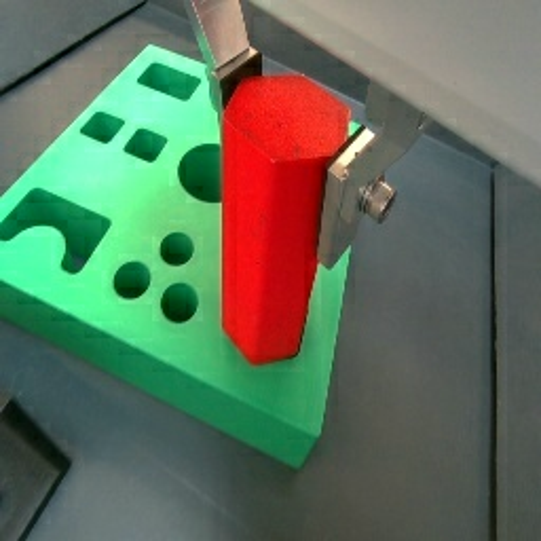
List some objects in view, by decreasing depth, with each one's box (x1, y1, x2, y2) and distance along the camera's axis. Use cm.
- green board with holes: [0, 46, 347, 467], 21.0 cm
- black plastic part: [0, 393, 70, 541], 16.9 cm

